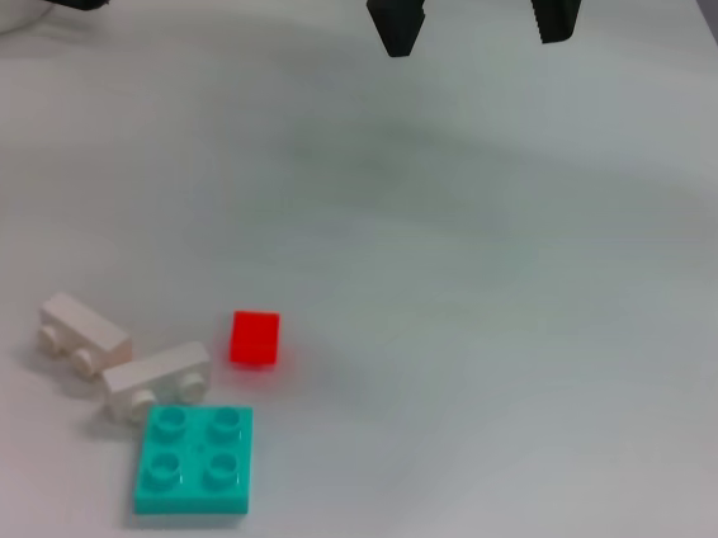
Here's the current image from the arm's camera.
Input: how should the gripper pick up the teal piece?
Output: close the fingers on two opposite flat sides, taking care not to bump the white piece touching or near its top edge.
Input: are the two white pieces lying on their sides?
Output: yes, both are tipped over with their studs facing sideways.
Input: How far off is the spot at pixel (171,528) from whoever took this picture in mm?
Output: 217
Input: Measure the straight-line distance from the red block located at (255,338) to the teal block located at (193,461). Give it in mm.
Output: 50
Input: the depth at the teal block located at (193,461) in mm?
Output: 224
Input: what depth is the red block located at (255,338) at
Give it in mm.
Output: 260
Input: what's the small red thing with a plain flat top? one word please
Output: cube
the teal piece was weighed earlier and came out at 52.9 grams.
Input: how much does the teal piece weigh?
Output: 52.9 grams
